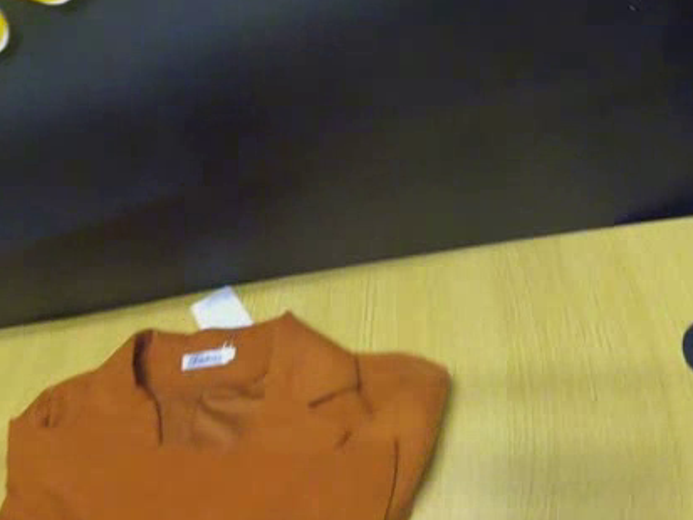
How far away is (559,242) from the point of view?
480 millimetres

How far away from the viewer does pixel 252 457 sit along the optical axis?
38.2 cm

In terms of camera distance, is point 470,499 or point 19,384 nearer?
point 470,499

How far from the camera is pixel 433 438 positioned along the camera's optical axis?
34.5 cm

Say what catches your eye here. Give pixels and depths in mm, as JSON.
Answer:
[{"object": "garment", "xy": [237, 468], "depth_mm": 375}]

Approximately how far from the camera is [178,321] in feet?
1.78

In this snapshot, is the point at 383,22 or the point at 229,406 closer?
the point at 383,22

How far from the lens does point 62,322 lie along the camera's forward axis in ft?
1.99

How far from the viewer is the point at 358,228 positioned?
0.47 m

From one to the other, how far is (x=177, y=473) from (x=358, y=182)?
29.6 cm

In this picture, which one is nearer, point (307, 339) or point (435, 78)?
point (435, 78)

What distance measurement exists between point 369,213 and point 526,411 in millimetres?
211

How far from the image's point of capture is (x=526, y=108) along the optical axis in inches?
13.77

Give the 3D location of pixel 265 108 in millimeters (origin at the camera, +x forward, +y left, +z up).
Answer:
(343, 45, 113)

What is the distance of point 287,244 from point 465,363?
0.633ft

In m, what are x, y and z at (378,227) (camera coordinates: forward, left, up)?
(0.468, -0.029, 0.032)

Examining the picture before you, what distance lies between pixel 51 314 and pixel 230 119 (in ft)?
1.35

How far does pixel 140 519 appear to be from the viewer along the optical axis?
1.136ft
